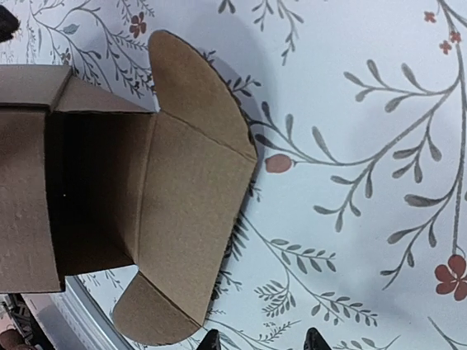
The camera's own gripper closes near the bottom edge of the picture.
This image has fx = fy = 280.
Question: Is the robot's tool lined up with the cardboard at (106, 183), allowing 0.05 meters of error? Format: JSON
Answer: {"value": false}

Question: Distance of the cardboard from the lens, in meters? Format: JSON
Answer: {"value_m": 0.160}

